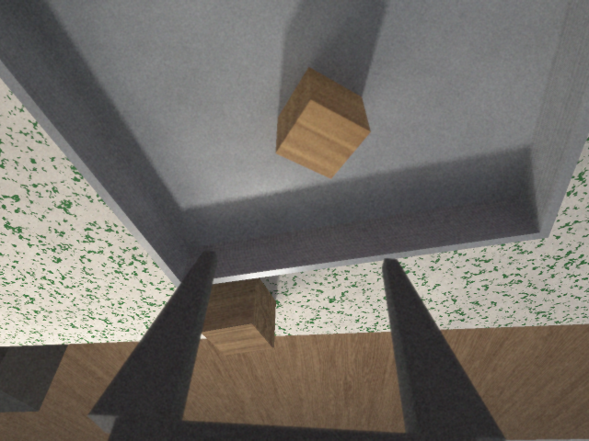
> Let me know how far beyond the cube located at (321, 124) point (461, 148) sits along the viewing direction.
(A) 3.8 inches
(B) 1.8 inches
B
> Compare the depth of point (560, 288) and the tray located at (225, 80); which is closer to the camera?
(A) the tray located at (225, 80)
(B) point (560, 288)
A
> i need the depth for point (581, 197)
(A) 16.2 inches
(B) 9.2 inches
B
